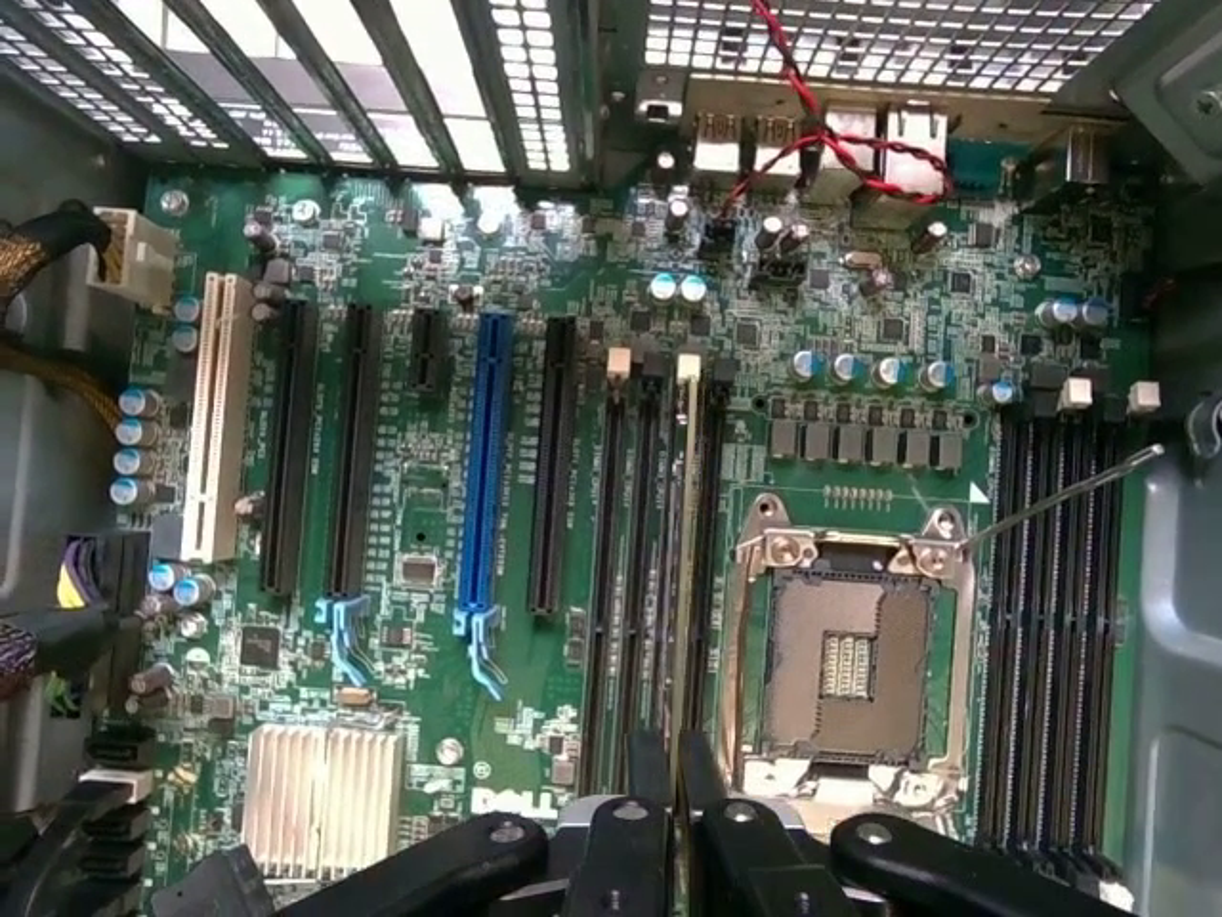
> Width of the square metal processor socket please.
Looks like 4.8 cm.
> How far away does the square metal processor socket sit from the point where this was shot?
Looks like 23.4 cm.
